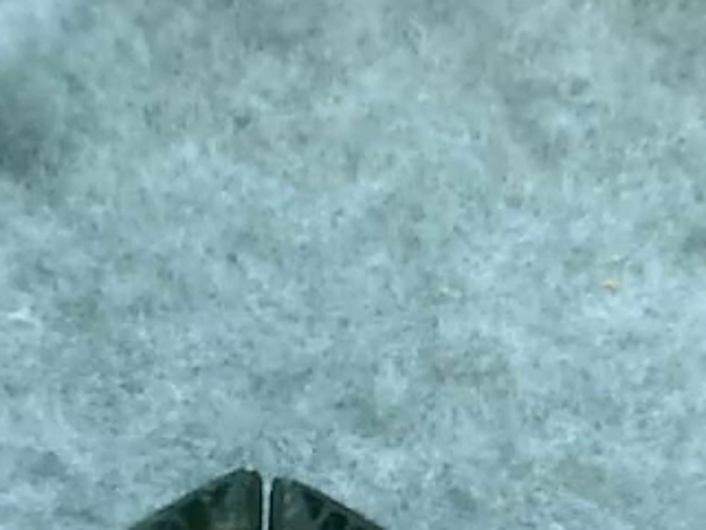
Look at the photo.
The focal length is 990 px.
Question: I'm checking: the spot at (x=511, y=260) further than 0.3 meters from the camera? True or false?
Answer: false

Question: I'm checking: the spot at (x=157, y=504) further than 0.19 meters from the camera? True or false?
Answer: false

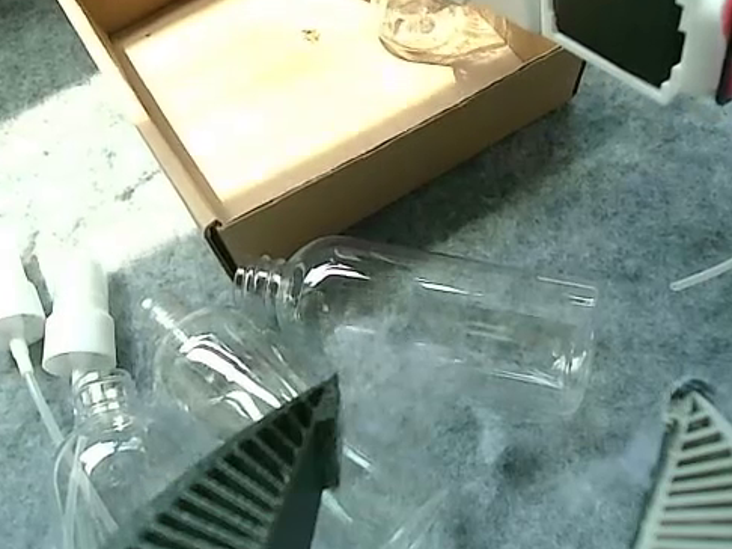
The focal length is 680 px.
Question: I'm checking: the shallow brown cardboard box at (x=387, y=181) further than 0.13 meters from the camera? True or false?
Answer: true

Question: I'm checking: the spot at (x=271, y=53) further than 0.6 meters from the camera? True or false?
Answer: false

